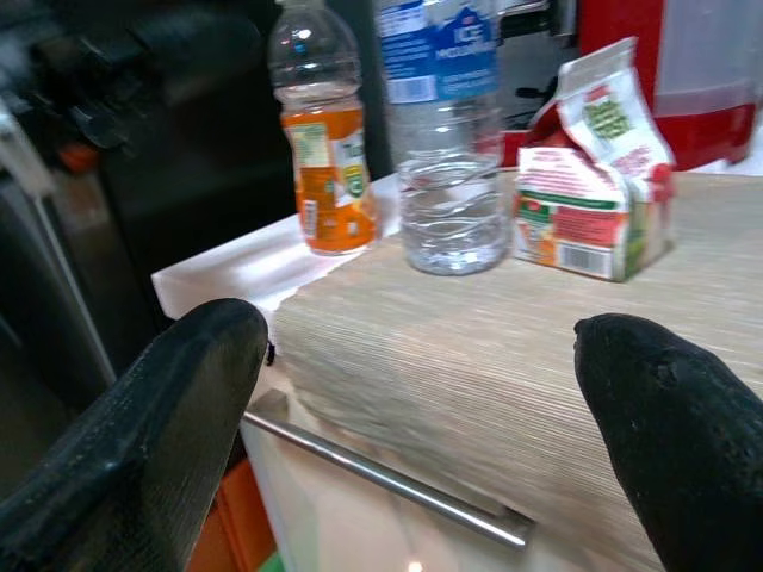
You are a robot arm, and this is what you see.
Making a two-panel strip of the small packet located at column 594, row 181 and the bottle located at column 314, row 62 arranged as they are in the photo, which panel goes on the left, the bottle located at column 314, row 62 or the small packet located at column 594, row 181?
the bottle

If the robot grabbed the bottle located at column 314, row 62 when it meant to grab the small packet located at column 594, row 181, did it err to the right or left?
left

